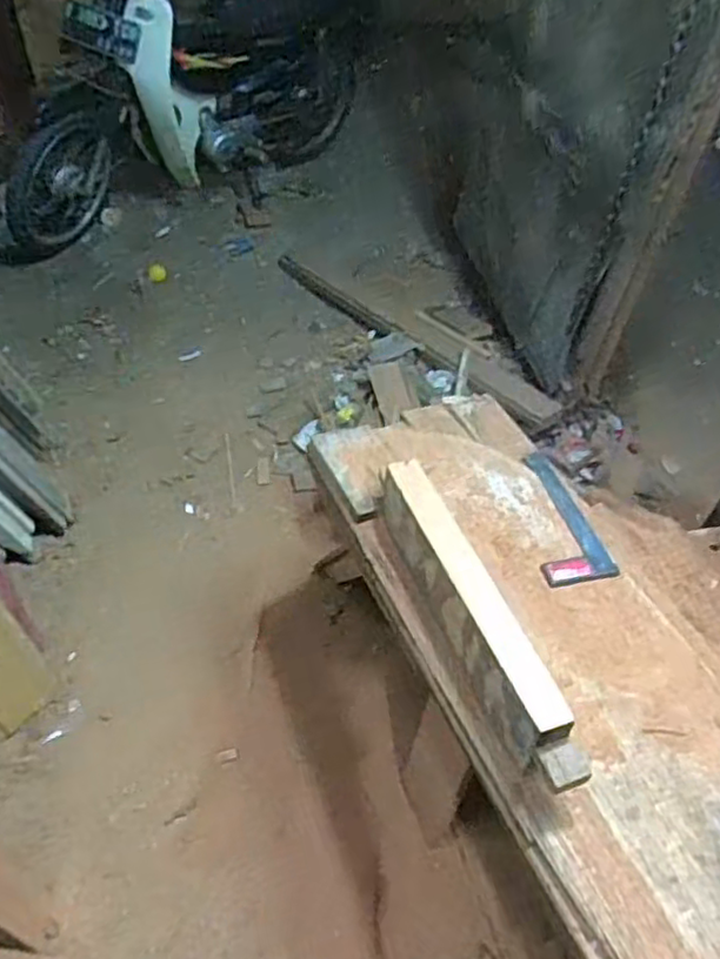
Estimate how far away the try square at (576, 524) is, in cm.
127.0
